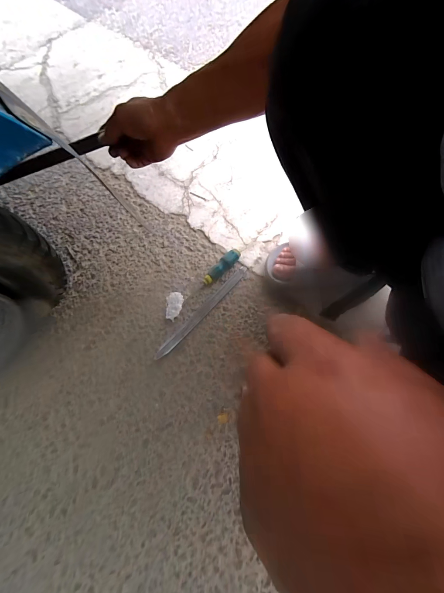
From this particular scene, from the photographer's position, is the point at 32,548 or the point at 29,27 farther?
the point at 29,27

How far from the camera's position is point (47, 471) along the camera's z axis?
0.439 metres

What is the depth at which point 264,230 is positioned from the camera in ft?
2.031

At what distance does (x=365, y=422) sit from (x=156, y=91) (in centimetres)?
100.0

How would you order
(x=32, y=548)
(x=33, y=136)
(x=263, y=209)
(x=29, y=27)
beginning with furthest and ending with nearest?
(x=29, y=27) → (x=263, y=209) → (x=32, y=548) → (x=33, y=136)

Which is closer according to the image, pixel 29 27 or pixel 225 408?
pixel 225 408

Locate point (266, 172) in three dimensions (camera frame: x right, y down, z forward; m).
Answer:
(0.116, -0.323, 0.671)

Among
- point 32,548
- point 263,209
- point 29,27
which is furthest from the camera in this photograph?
point 29,27

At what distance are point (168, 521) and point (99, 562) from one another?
11.5 centimetres

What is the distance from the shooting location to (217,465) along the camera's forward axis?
1.469ft

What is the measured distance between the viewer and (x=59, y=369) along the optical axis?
0.503 m

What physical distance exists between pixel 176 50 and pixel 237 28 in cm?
25.1

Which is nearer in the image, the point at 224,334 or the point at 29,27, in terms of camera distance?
the point at 224,334

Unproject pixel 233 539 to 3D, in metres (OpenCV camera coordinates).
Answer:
(0.020, 0.395, 0.417)

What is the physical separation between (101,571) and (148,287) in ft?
1.550

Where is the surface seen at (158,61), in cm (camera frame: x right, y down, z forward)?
(-20.4, -75.9, 83.0)

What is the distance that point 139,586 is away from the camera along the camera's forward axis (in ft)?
1.286

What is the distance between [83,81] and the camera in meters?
0.789

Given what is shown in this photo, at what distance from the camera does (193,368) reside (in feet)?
1.658

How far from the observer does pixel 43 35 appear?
85.5 cm

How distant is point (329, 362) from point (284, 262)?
0.477m

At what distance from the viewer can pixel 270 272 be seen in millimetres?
555

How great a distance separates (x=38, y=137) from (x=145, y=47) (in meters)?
0.941
